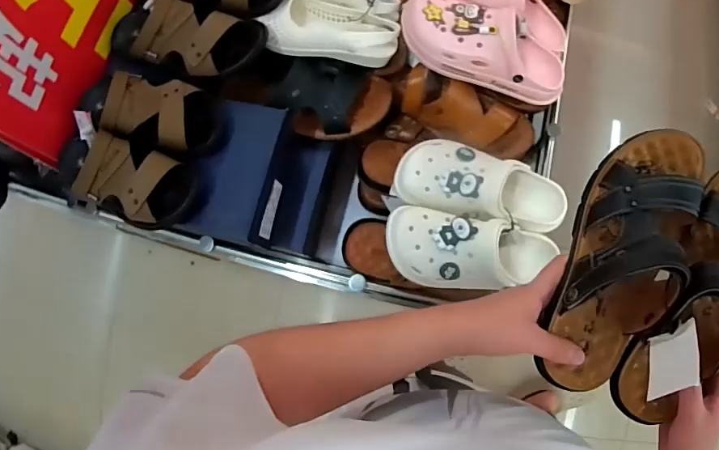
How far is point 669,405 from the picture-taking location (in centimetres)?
37.2

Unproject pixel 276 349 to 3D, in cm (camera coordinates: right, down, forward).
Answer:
(-7.3, 10.4, 40.8)

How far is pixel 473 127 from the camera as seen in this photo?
2.374 feet

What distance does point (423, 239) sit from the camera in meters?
0.635

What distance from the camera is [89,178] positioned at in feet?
1.871

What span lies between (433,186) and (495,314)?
262mm

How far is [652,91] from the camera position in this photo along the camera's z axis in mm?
1600

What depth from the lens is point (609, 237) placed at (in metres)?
0.421

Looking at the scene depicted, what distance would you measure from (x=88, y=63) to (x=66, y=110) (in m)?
0.079

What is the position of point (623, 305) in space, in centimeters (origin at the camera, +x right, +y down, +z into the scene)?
(24.0, 7.6, 40.5)

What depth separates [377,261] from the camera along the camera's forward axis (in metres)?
0.724

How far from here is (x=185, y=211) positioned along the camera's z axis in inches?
24.35

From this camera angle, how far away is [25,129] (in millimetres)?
581

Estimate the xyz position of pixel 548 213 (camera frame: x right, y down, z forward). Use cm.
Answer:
(26.1, -1.6, 65.3)
